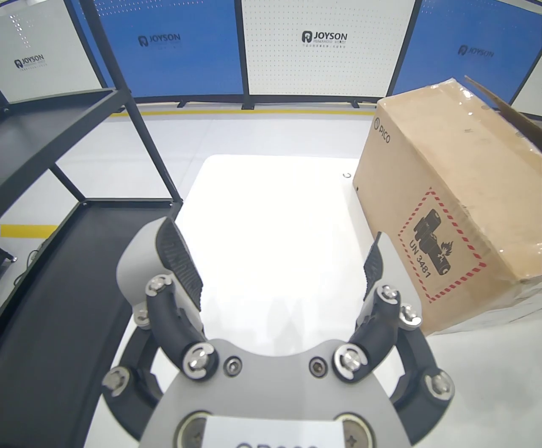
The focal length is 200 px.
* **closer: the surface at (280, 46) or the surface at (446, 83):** the surface at (446, 83)
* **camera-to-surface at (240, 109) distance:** 213 cm
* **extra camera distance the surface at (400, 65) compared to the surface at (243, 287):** 155 cm
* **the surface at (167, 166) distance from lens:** 151 cm
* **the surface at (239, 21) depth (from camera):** 162 cm
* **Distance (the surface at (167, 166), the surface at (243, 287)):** 154 cm
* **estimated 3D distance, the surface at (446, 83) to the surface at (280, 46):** 207 cm
